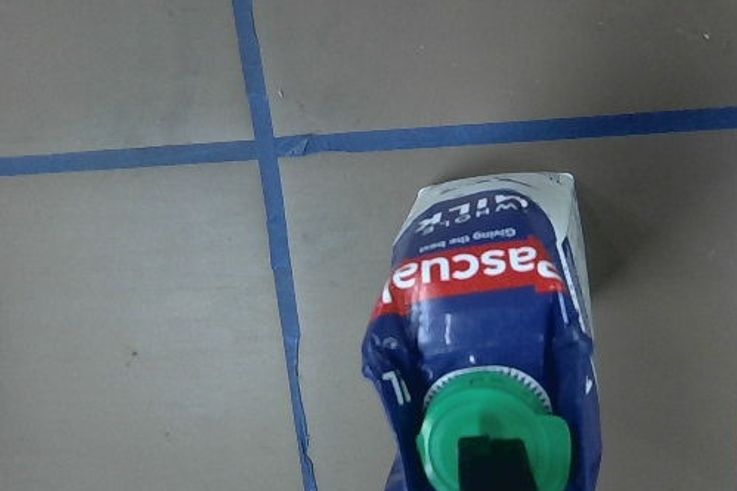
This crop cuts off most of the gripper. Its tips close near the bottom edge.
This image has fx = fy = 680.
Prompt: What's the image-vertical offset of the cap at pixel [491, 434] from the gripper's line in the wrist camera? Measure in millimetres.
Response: up 15 millimetres

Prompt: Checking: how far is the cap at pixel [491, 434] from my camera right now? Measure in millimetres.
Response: 153 millimetres

